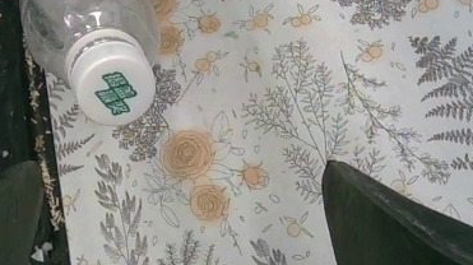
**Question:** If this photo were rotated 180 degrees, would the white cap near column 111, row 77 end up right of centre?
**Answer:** Yes

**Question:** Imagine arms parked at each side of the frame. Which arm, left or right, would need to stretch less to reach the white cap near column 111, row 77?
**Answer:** Left

